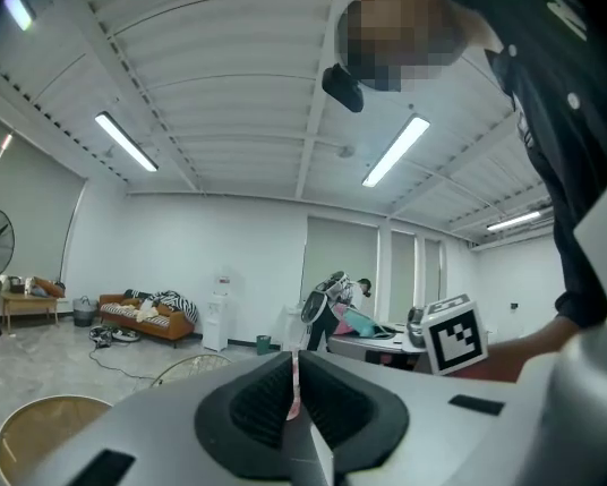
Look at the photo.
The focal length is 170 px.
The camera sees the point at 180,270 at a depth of 100.7 in.
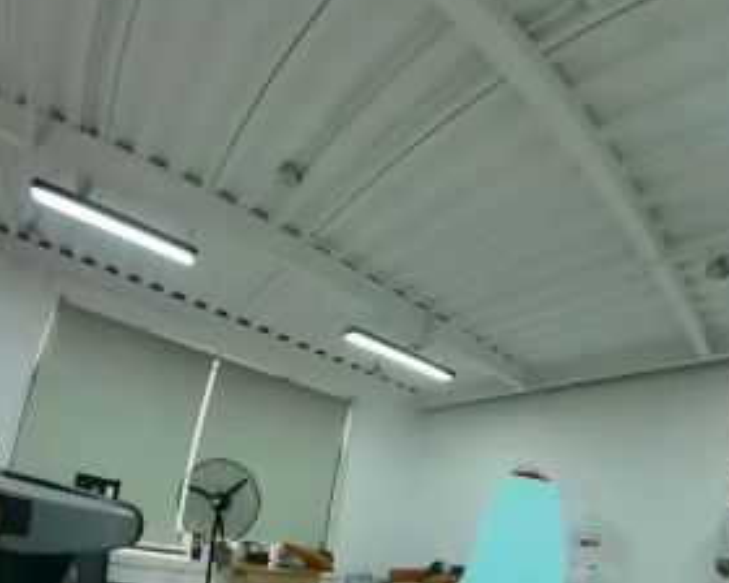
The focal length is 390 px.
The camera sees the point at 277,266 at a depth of 132.4 in.
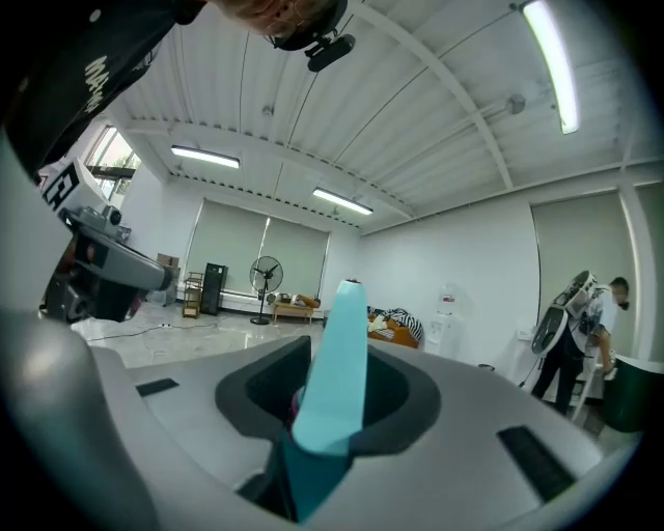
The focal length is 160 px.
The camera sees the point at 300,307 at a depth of 141.9 in.
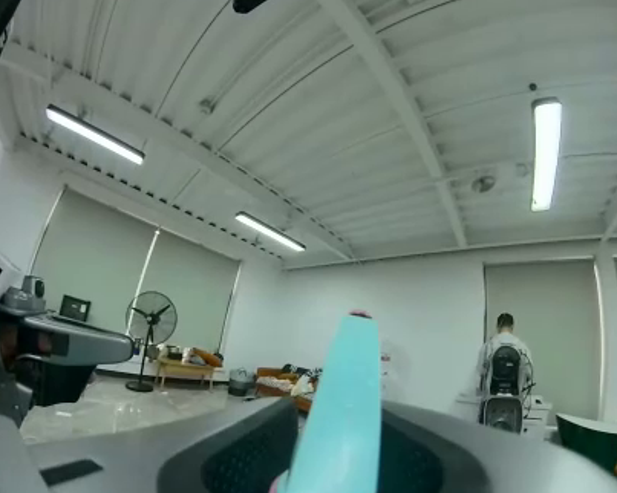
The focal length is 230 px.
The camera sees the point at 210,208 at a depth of 145.4 in.
